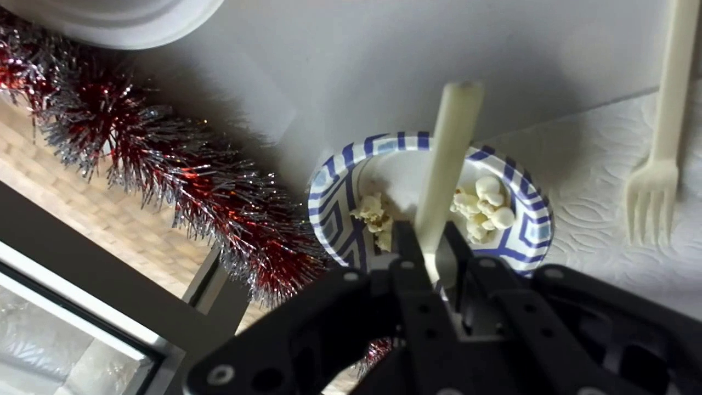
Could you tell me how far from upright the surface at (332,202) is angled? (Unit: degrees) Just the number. 27
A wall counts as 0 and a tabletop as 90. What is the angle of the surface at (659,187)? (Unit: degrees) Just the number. 86
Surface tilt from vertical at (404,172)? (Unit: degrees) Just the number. 85
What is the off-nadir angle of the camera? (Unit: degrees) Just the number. 47
